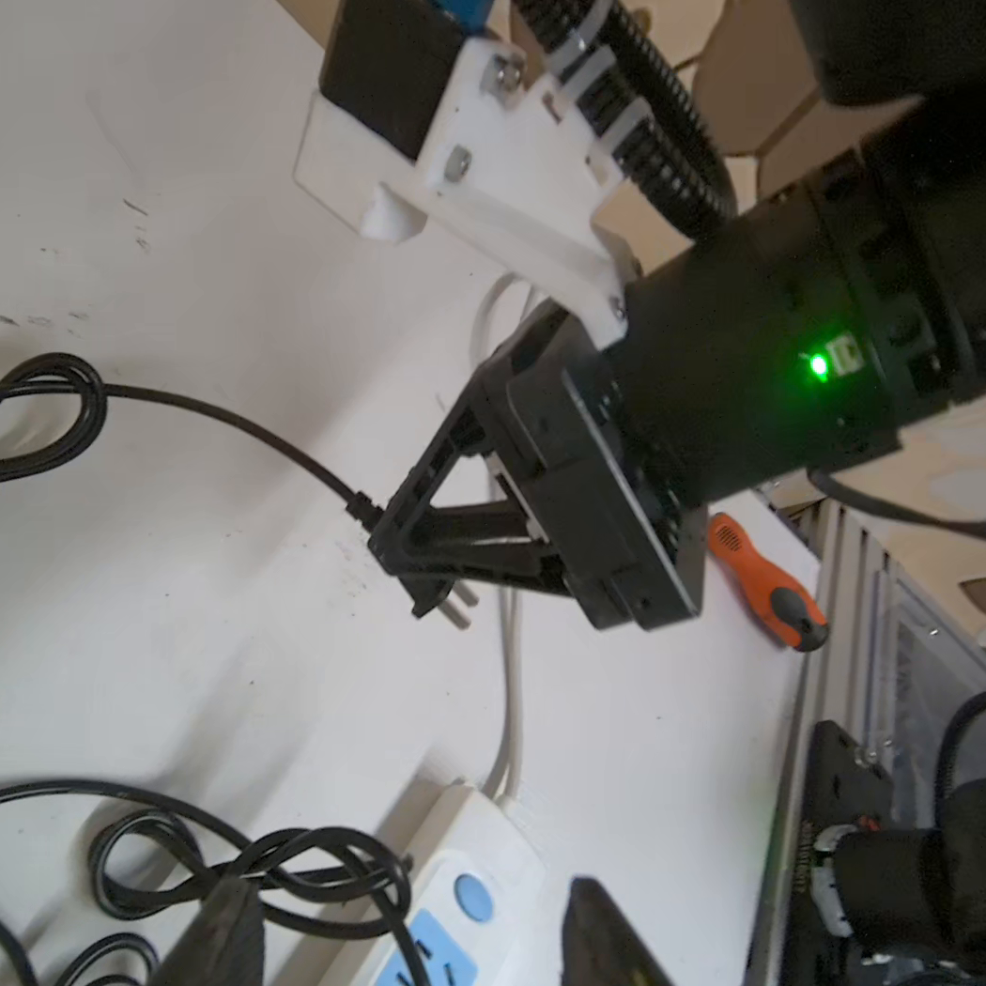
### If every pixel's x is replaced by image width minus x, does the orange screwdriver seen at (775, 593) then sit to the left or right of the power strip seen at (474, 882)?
left

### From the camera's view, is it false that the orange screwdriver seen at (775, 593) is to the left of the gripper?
yes

